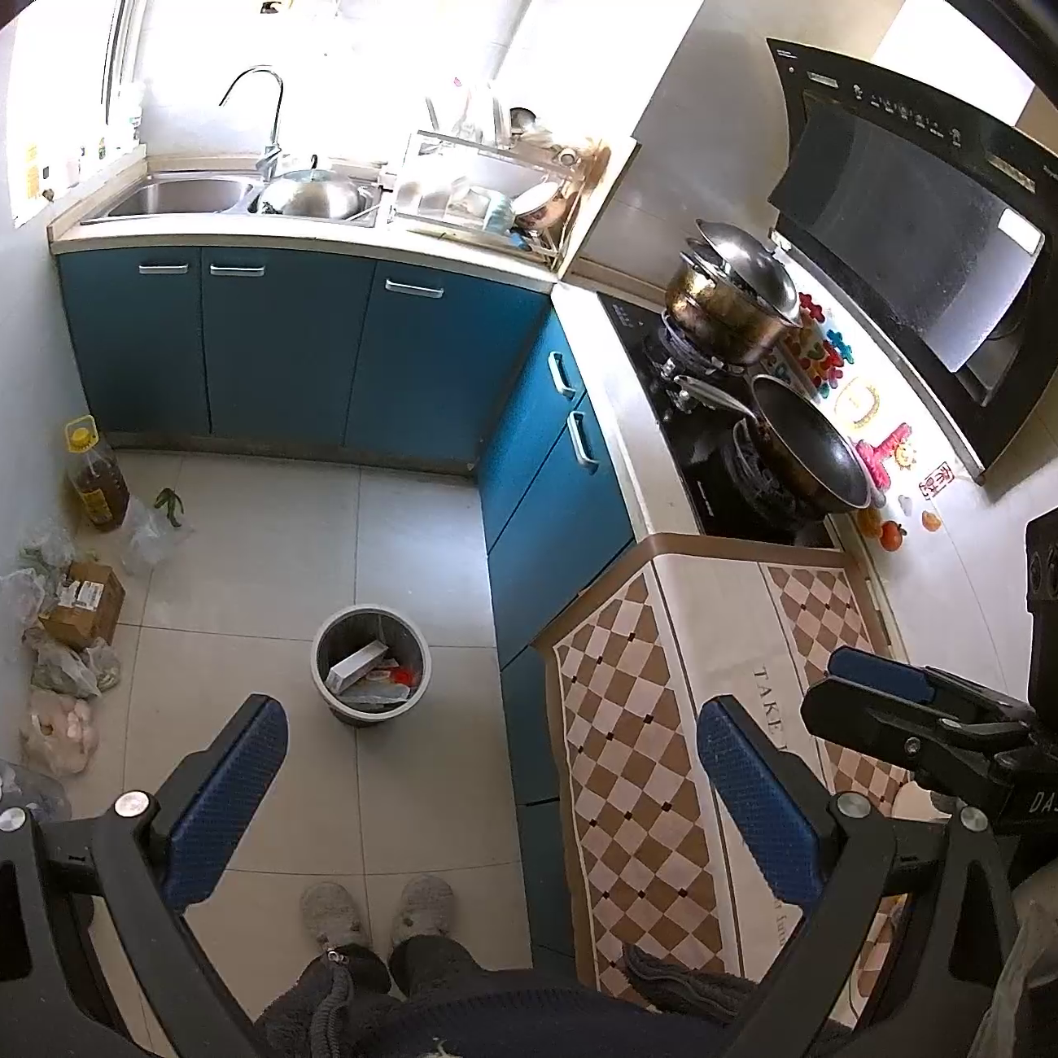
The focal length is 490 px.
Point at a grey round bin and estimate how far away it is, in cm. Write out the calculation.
Position in the image: (356, 626)
Edge pixels: (343, 609), (397, 716)
Size in pixels = sqrt((397 - 343)^2 + (716 - 609)^2) = 120 px
True size ≈ 26.0 cm
Distance = focal length * true size / size in pixels = 490 * 26.0 / 120 = 106.2 cm
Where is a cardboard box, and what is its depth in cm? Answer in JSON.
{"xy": [85, 615], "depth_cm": 88.4}
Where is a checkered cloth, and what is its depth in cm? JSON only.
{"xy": [645, 857], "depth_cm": 54.3}
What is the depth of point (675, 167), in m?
0.81
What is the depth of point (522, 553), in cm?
114.6
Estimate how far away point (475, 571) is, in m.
1.46
